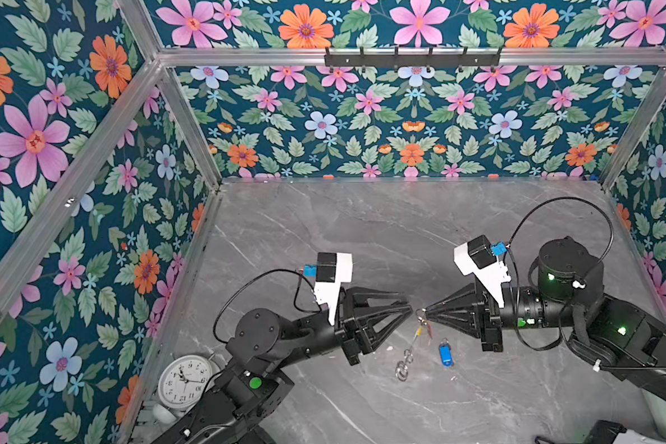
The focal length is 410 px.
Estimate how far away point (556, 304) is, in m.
0.529
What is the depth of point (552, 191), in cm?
120.8
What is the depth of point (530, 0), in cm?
86.4
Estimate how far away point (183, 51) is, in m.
0.949
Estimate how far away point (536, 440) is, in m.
0.780
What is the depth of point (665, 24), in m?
0.911
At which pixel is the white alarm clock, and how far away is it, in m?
(183, 379), 0.826 m
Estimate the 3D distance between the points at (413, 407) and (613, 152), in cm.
90.5
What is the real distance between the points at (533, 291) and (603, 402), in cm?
47.6
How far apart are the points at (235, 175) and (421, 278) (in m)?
0.665
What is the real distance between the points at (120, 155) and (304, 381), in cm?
61.4
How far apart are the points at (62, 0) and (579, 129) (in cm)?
117.1
